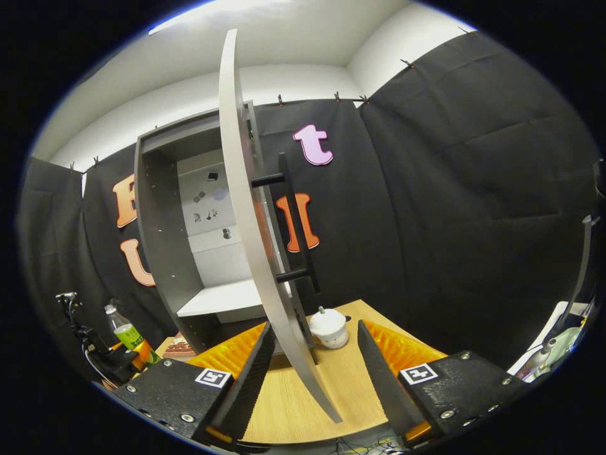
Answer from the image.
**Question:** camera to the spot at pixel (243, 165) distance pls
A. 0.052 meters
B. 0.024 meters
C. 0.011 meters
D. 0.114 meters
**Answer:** D.

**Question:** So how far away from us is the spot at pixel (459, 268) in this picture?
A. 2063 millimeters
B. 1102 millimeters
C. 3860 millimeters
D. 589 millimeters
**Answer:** D.

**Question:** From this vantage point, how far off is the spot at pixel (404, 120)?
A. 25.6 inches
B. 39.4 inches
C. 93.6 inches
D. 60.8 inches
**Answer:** A.

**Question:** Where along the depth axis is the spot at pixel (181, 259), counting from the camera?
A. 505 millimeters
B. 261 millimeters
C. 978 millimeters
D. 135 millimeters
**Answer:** A.

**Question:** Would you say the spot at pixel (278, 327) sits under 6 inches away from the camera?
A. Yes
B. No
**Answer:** A.

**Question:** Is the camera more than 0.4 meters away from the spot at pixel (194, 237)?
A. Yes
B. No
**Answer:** A.

